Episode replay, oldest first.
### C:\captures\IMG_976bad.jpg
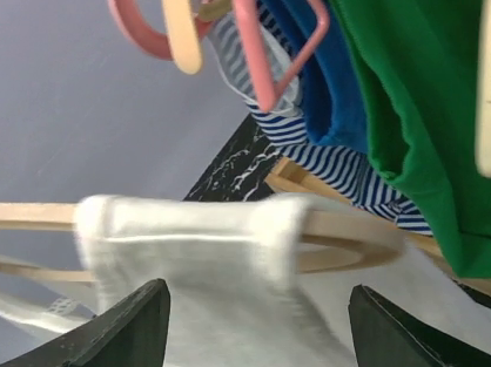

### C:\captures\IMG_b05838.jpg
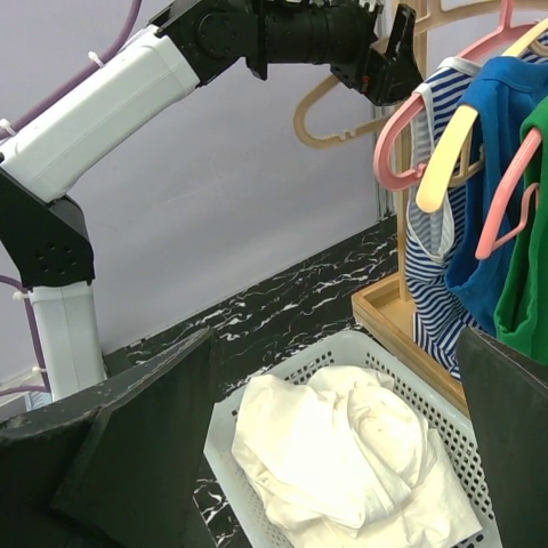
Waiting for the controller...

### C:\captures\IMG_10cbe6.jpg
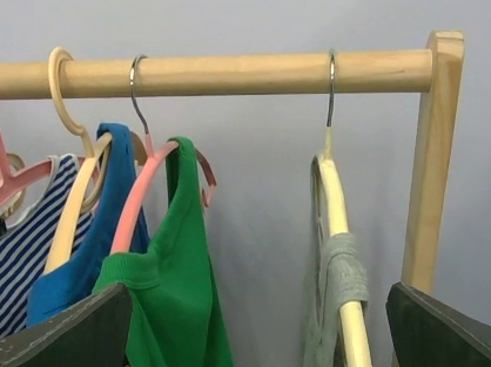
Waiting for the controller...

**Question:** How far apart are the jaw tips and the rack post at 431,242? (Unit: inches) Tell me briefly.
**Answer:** 9.5 inches away.

